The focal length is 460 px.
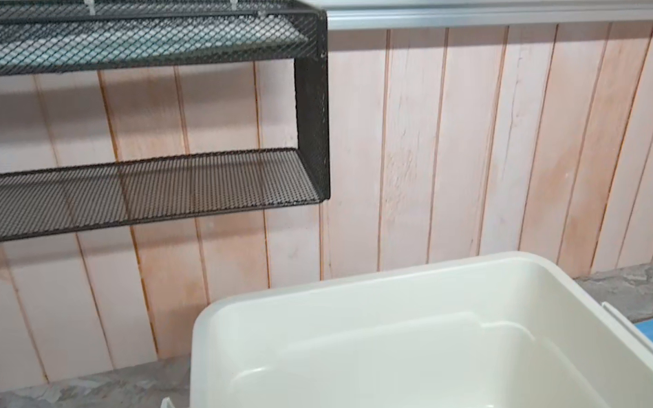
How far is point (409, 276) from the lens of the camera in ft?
1.366

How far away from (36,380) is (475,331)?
487 millimetres

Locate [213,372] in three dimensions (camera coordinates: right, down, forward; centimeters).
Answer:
(-8.1, 11.4, 33.9)

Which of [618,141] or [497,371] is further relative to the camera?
[618,141]

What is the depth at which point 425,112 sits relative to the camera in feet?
1.738

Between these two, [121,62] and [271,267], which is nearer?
[121,62]

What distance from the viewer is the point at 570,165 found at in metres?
0.613

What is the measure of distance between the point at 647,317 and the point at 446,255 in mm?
288

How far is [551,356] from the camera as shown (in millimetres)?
418

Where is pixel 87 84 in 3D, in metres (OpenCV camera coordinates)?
(-0.218, -0.102, 0.430)

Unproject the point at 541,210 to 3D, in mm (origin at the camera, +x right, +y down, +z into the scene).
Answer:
(299, 9, 630)

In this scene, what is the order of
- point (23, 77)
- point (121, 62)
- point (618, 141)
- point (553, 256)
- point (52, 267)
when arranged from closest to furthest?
point (121, 62)
point (23, 77)
point (52, 267)
point (618, 141)
point (553, 256)

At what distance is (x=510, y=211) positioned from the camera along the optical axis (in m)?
0.618

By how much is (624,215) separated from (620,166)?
83 mm

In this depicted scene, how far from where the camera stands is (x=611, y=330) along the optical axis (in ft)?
1.162

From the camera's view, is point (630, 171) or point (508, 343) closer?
point (508, 343)

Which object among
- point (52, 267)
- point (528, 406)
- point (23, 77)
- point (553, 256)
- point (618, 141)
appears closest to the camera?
point (23, 77)

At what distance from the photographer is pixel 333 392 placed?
443mm

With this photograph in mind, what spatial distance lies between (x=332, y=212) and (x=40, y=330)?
34.0 cm

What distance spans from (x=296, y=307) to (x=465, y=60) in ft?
1.048

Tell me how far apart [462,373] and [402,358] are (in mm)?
75

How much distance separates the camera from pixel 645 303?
64.3 cm

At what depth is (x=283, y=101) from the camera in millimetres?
483
